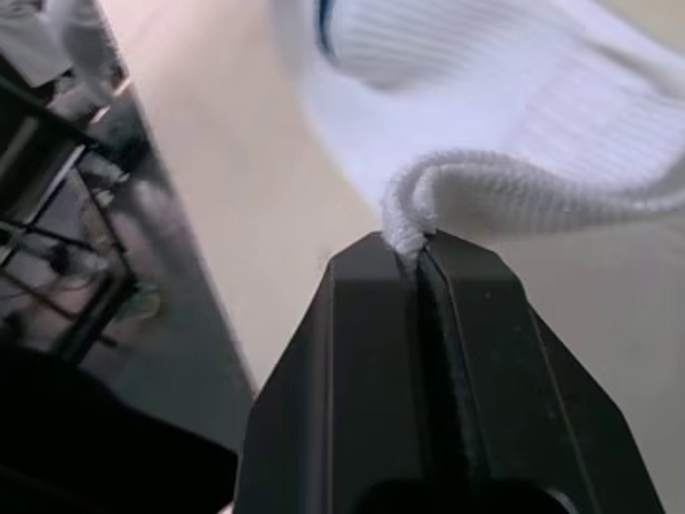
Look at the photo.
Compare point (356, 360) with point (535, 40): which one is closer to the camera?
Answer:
Point (356, 360)
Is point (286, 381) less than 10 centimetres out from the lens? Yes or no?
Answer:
Yes
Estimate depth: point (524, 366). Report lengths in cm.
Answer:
Approximately 6.7 centimetres
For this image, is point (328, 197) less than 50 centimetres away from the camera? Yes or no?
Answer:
Yes
